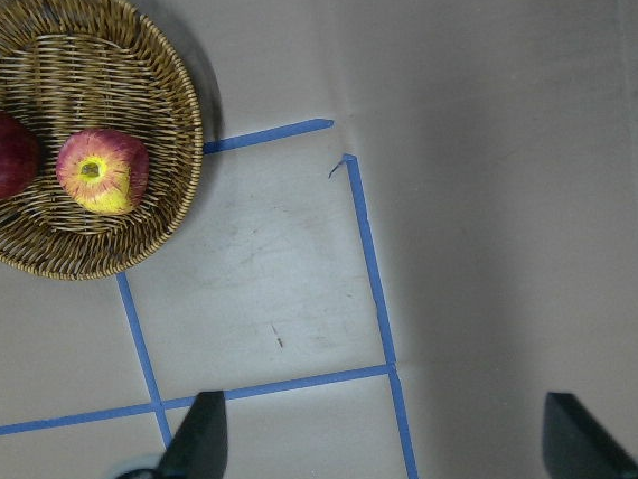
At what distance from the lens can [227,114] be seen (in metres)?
0.465

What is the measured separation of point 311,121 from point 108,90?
0.182 metres

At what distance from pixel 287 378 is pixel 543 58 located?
37.2 centimetres

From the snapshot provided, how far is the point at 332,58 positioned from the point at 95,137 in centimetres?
20.3

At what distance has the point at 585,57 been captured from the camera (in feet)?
1.391

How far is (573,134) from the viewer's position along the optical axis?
439mm

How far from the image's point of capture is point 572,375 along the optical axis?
0.489 m

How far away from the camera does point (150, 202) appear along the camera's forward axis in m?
0.481

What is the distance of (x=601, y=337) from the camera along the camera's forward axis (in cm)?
47.8

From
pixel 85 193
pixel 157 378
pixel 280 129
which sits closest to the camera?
pixel 85 193

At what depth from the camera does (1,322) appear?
0.532 meters

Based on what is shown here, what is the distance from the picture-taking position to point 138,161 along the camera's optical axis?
0.438 meters

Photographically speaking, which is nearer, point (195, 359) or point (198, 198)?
point (198, 198)

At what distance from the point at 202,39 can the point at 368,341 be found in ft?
1.023

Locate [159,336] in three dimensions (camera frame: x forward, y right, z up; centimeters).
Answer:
(52.0, -15.7, -9.5)

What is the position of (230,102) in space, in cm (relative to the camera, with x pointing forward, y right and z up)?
(46.2, -7.8, 12.1)

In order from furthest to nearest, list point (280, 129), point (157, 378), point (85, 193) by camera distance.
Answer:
point (157, 378), point (280, 129), point (85, 193)

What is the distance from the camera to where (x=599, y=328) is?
0.476m

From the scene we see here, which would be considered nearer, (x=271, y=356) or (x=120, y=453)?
(x=271, y=356)

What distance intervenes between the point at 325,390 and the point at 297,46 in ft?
1.055

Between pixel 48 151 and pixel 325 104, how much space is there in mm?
256

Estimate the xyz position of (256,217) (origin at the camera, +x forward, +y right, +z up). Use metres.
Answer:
(0.483, -0.057, 0.020)

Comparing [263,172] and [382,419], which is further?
[382,419]
